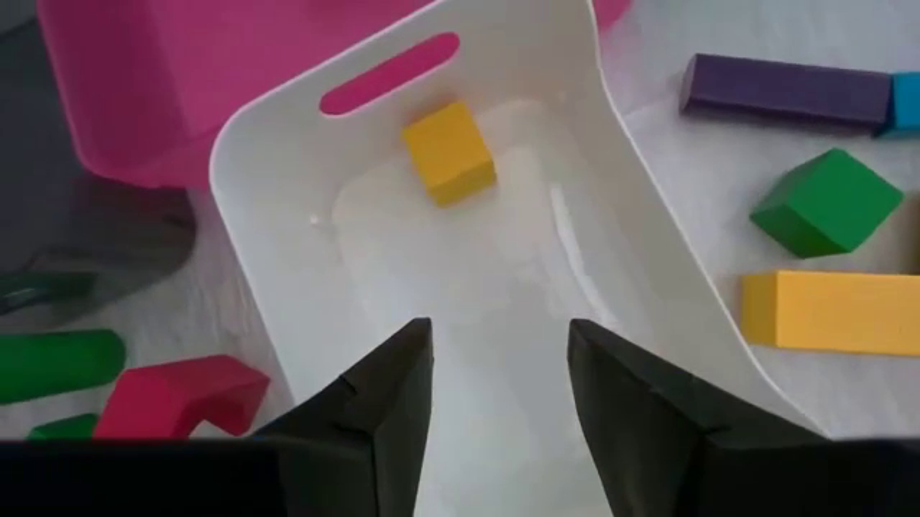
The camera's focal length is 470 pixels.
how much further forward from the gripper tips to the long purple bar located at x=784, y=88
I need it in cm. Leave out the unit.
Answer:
11.6
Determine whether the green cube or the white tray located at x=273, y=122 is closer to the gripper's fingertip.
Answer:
white tray
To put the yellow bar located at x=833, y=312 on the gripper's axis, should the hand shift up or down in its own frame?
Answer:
down
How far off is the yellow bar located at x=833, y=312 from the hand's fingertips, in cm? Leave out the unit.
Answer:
14.1
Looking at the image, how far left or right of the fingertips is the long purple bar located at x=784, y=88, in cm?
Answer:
right 12.8
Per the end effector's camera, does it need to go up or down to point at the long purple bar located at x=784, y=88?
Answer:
up
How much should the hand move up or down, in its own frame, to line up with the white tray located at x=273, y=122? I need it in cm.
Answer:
up 4.3
